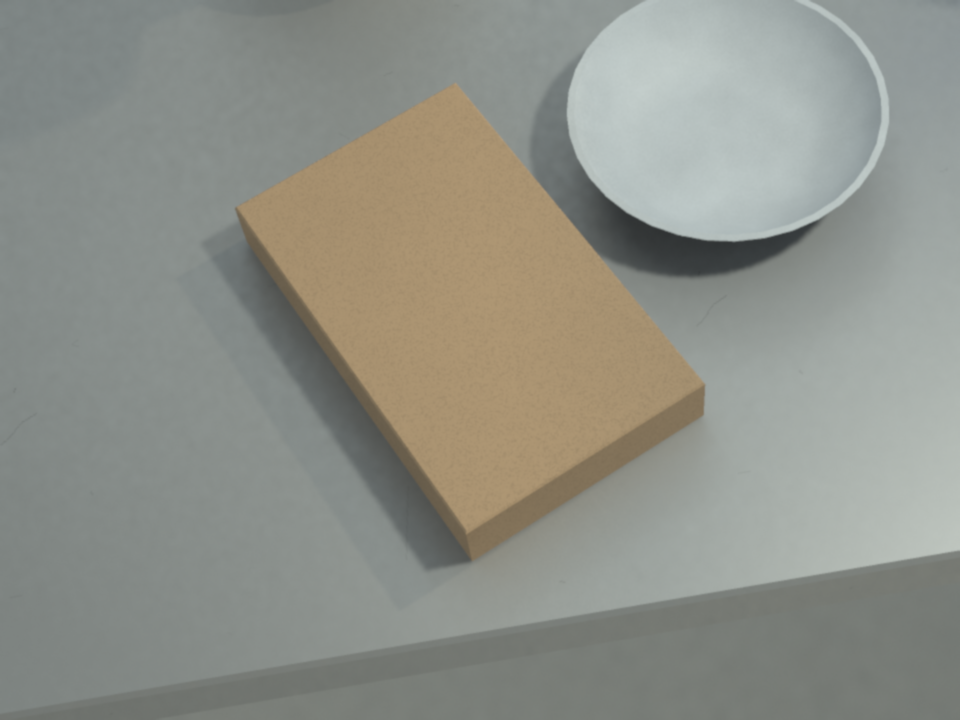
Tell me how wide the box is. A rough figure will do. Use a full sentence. The real-world width of the box is close to 11 cm.
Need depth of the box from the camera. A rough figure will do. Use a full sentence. From where the picture was taken, the box is about 70 cm away.
